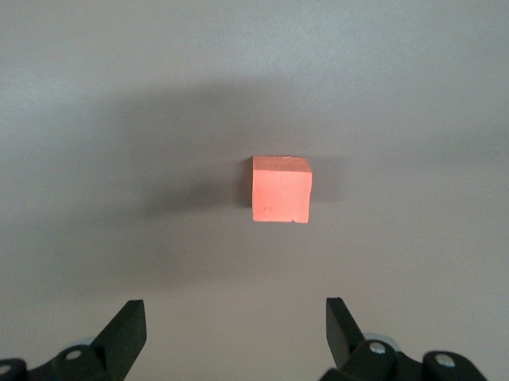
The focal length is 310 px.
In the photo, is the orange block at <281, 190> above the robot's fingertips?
yes
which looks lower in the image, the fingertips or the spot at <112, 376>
the spot at <112, 376>
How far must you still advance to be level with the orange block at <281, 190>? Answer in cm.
17.0
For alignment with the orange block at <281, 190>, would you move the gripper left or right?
right
